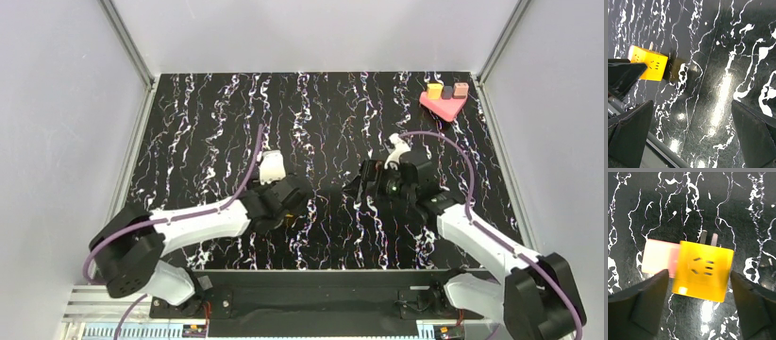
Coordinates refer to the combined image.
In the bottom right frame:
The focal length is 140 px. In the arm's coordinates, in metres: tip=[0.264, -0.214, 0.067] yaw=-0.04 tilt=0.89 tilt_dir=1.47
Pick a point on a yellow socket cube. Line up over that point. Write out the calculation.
Yellow socket cube: pixel (704, 271)
Where the gripper would land: (699, 274)
Offset right in the image ≈ 0.006 m
Offset up in the image ≈ 0.003 m
Image right, in the arm's axes = (cos(yaw), sin(yaw)) = (cos(-0.04), sin(-0.04)) = (0.999, -0.040)
Image up, in the arm's axes = (-sin(yaw), cos(yaw)) = (0.040, 0.999)
Move = offset right · image right + offset up · image up = 0.006 · (0.999, -0.040) + 0.003 · (0.040, 0.999) = (0.006, 0.003) m
Target = tip + move = (0.264, -0.214) + (0.006, 0.003) = (0.270, -0.211) m
Length of the move = √(0.006² + 0.003²) = 0.007 m
Lined up before the move (within 0.02 m)? 0.007 < 0.02, so yes
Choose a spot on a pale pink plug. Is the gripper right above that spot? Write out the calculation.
Pale pink plug: pixel (658, 261)
Where the gripper would land: (699, 274)
Offset right in the image ≈ -0.046 m
Offset up in the image ≈ 0.014 m
Image right, in the arm's axes = (cos(yaw), sin(yaw)) = (cos(-0.04), sin(-0.04)) = (0.999, -0.040)
Image up, in the arm's axes = (-sin(yaw), cos(yaw)) = (0.040, 0.999)
Move = offset right · image right + offset up · image up = -0.046 · (0.999, -0.040) + 0.014 · (0.040, 0.999) = (-0.045, 0.016) m
Target = tip + move = (0.264, -0.214) + (-0.045, 0.016) = (0.219, -0.198) m
Length of the move = √((-0.045)² + 0.016²) = 0.048 m
Lined up (within 0.02 m)? 0.048 ≥ 0.02, so no
